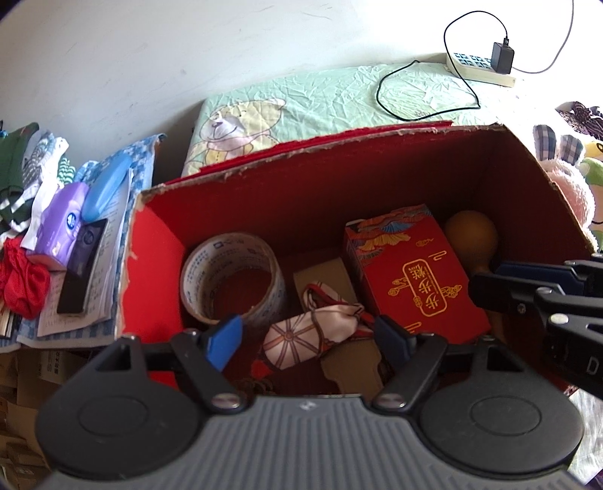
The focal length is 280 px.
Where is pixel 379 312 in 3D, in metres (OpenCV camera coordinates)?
(0.049, 0.043, 0.195)

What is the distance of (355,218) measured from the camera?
0.796 feet

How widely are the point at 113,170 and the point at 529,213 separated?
1.917ft

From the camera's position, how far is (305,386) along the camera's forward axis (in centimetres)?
20.8

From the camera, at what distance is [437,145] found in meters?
0.183

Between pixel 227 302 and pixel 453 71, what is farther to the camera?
pixel 453 71

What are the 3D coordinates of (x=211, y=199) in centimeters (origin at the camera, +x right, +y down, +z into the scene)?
(-7.2, -3.8, 19.1)

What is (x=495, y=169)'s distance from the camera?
0.198 meters

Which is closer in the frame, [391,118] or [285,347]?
[285,347]

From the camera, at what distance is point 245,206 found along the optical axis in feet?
0.673

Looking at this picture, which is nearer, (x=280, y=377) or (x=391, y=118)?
(x=280, y=377)

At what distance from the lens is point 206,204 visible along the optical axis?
7.63 inches

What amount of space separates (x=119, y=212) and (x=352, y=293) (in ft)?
1.265

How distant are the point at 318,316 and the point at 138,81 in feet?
1.974

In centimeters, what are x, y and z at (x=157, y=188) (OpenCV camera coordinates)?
(-10.6, -4.4, 17.0)

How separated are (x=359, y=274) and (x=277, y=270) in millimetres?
65

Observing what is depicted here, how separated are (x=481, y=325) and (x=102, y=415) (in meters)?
0.223

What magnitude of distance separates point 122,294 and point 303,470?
14.1 centimetres

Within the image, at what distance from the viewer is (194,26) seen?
14.46 inches

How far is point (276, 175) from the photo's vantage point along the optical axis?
185mm

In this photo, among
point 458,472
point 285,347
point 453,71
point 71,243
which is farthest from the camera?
point 453,71

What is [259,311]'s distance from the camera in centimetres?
19.3

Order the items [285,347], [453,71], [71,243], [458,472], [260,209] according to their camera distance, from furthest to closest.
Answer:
[453,71]
[71,243]
[260,209]
[285,347]
[458,472]
